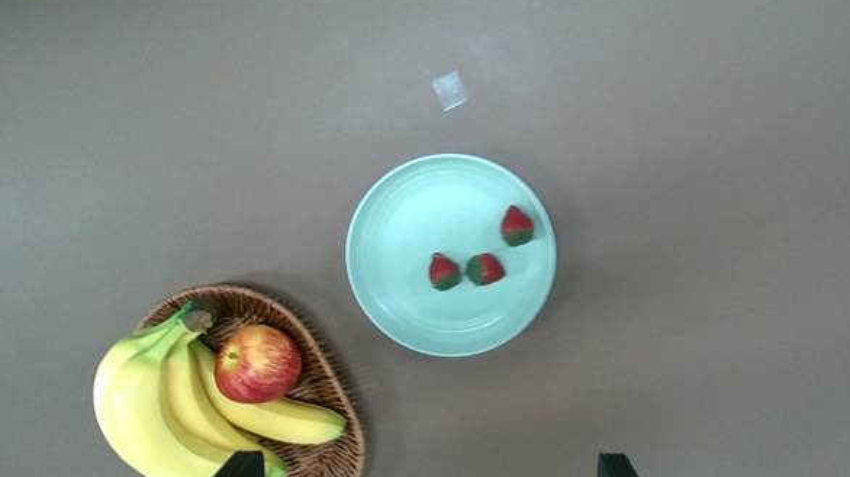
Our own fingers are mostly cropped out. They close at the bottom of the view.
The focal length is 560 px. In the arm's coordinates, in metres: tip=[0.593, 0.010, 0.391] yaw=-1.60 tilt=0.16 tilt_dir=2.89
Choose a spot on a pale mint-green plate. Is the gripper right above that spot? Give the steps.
Pale mint-green plate: at (443, 203)
Spot straight below the gripper: (472, 219)
Error right in the image ≈ -0.027 m
Error up in the image ≈ 0.016 m
Image right, in the arm's axes = (cos(yaw), sin(yaw)) = (cos(-1.60), sin(-1.60)) = (-0.029, -1.000)
Image up, in the arm's axes = (-sin(yaw), cos(yaw)) = (1.000, -0.029)
Move = error right · image right + error up · image up = -0.027 · (-0.029, -1.000) + 0.016 · (1.000, -0.029) = (0.017, 0.027) m
Goal = tip + move = (0.593, 0.010) + (0.017, 0.027) = (0.610, 0.037) m
Distance to move = √(0.017² + 0.027²) = 0.032 m
Lined up (within 0.02 m)? 0.032 ≥ 0.02, so no
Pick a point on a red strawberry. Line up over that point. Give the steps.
Red strawberry: at (485, 268)
Spot straight below the gripper: (472, 219)
Error right in the image ≈ 0.012 m
Error up in the image ≈ -0.042 m
Image right, in the arm's axes = (cos(yaw), sin(yaw)) = (cos(-1.60), sin(-1.60)) = (-0.029, -1.000)
Image up, in the arm's axes = (-sin(yaw), cos(yaw)) = (1.000, -0.029)
Move = error right · image right + error up · image up = 0.012 · (-0.029, -1.000) + (-0.042) · (1.000, -0.029) = (-0.042, -0.011) m
Goal = tip + move = (0.593, 0.010) + (-0.042, -0.011) = (0.551, -0.001) m
Distance to move = √((-0.042)² + (-0.011)²) = 0.043 m
Lined up before moving (within 0.02 m)? 0.043 ≥ 0.02, so no
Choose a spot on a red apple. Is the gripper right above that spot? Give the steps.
Red apple: at (258, 363)
Spot straight below the gripper: (472, 219)
Error right in the image ≈ -0.194 m
Error up in the image ≈ -0.116 m
Image right, in the arm's axes = (cos(yaw), sin(yaw)) = (cos(-1.60), sin(-1.60)) = (-0.029, -1.000)
Image up, in the arm's axes = (-sin(yaw), cos(yaw)) = (1.000, -0.029)
Move = error right · image right + error up · image up = -0.194 · (-0.029, -1.000) + (-0.116) · (1.000, -0.029) = (-0.110, 0.197) m
Goal = tip + move = (0.593, 0.010) + (-0.110, 0.197) = (0.483, 0.207) m
Distance to move = √((-0.110)² + 0.197²) = 0.226 m
Lined up (within 0.02 m)? 0.226 ≥ 0.02, so no
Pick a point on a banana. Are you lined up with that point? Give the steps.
Banana: at (292, 421)
Spot straight below the gripper: (472, 219)
Error right in the image ≈ -0.179 m
Error up in the image ≈ -0.189 m
Image right, in the arm's axes = (cos(yaw), sin(yaw)) = (cos(-1.60), sin(-1.60)) = (-0.029, -1.000)
Image up, in the arm's axes = (-sin(yaw), cos(yaw)) = (1.000, -0.029)
Move = error right · image right + error up · image up = -0.179 · (-0.029, -1.000) + (-0.189) · (1.000, -0.029) = (-0.184, 0.184) m
Goal = tip + move = (0.593, 0.010) + (-0.184, 0.184) = (0.409, 0.194) m
Distance to move = √((-0.184)² + 0.184²) = 0.260 m
Lined up (within 0.02 m)? 0.260 ≥ 0.02, so no
